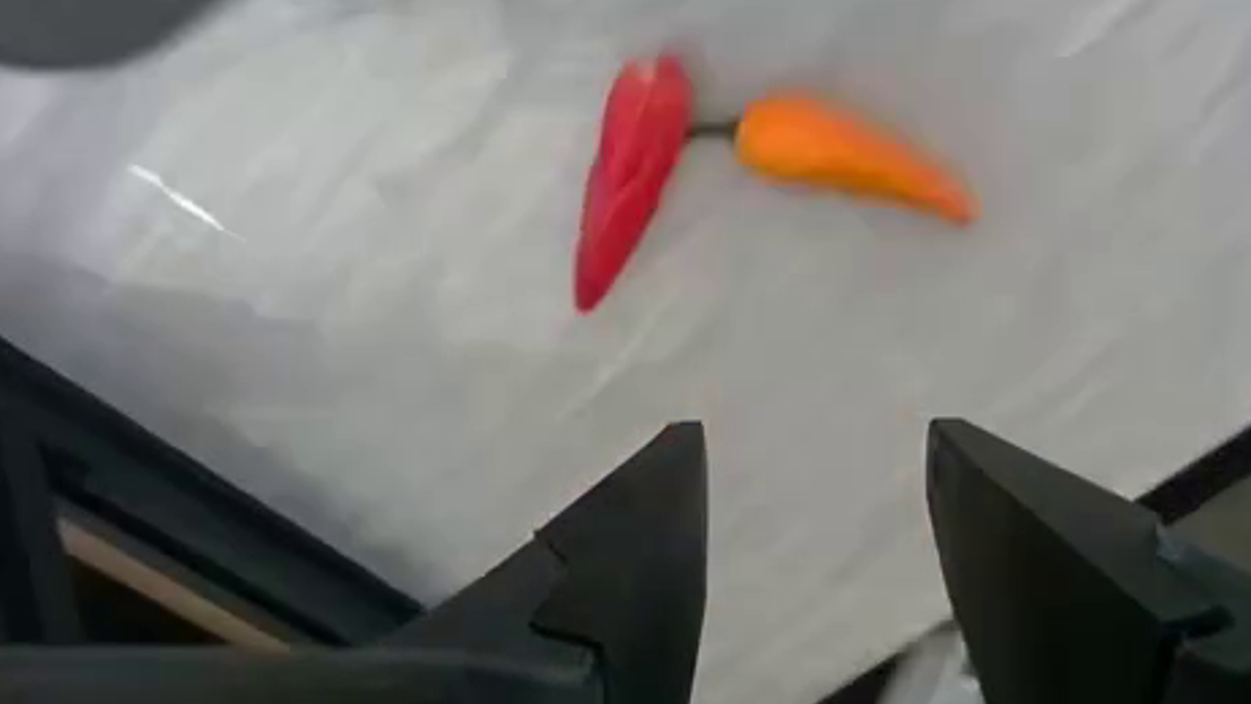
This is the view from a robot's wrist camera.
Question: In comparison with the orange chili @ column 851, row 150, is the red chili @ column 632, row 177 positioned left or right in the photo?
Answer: Left

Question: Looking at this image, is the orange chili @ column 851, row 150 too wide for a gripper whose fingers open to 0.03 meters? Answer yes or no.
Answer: No

